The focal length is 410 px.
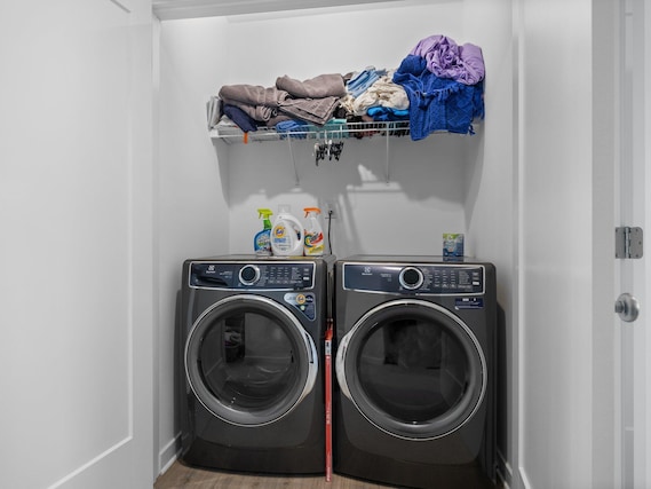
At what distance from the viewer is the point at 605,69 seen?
2.90ft

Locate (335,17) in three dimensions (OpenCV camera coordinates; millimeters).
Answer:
(62, -1421, 2595)

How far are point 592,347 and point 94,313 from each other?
4.20 ft

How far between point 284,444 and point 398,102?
167 cm

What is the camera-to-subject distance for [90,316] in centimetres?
118

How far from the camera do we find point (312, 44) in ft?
8.56

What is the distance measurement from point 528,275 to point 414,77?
1174 millimetres

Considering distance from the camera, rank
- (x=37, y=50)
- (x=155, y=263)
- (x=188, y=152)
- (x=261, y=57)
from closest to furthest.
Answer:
1. (x=37, y=50)
2. (x=155, y=263)
3. (x=188, y=152)
4. (x=261, y=57)

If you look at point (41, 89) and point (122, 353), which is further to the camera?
point (122, 353)

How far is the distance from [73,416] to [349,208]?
182 cm

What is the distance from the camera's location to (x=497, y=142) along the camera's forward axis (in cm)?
178

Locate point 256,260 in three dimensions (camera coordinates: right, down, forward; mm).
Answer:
(-304, 70, 1816)

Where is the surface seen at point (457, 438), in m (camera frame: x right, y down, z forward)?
(0.51, 0.75, 1.63)

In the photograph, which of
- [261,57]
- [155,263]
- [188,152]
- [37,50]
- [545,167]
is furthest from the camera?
[261,57]

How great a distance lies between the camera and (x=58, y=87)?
106cm

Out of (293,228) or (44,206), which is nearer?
(44,206)

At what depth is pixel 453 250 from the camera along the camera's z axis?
6.86 ft

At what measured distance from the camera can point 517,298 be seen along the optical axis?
153 centimetres

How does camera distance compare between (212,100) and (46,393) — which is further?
(212,100)

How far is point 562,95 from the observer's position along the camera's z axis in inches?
42.5

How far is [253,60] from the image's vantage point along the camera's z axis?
105 inches

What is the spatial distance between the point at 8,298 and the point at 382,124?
5.79ft

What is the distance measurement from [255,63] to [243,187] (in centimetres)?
80
